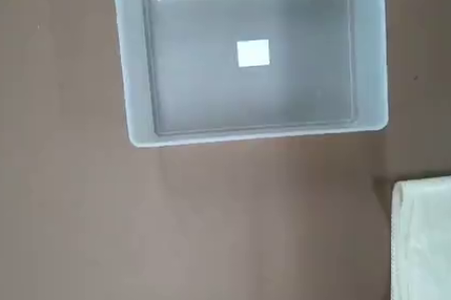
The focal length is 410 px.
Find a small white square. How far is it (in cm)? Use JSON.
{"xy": [252, 51], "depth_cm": 59.1}
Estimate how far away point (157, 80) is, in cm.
59.6
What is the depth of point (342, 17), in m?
0.585
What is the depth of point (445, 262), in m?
0.614
